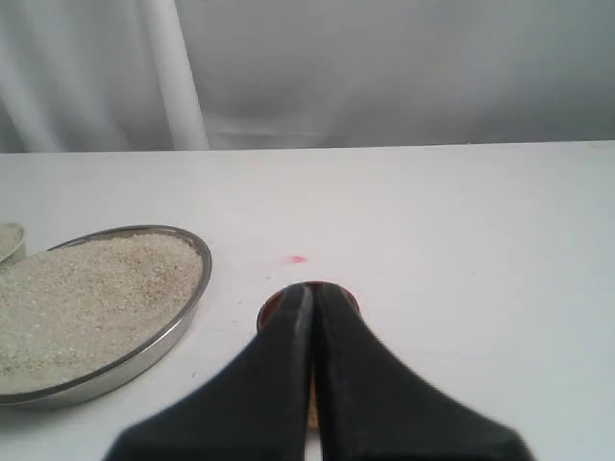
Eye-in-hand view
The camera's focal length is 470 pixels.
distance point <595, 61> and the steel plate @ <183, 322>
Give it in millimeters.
~640 mm
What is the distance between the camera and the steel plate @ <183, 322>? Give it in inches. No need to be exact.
~16 in
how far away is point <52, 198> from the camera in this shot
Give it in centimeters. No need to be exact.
~72 cm
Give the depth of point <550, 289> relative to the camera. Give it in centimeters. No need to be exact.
~40 cm
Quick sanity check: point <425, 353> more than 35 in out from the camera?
no
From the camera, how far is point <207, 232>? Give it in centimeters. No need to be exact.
~57 cm
